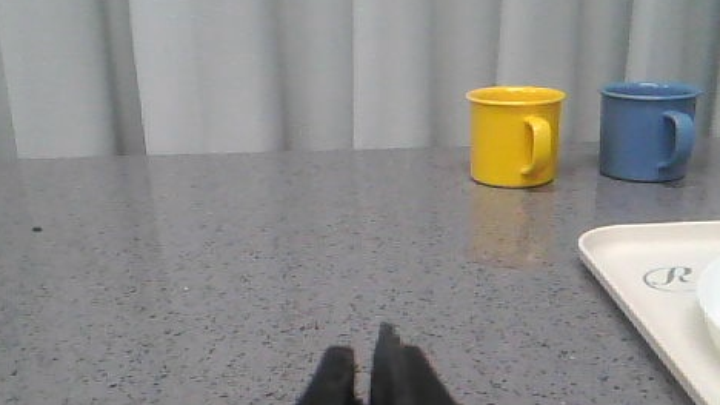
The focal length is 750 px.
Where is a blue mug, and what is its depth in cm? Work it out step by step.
Pixel: (646, 116)
Opposite edges: (600, 131), (694, 131)
Apparent size = 694 − 600 = 94 px
Actual size ≈ 7.2 cm
Depth = focal length × actual size ÷ apparent size = 750 × 7.2 ÷ 94 = 57.4 cm
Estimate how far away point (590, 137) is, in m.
0.74
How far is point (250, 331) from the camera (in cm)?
36.1
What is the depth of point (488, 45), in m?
0.71
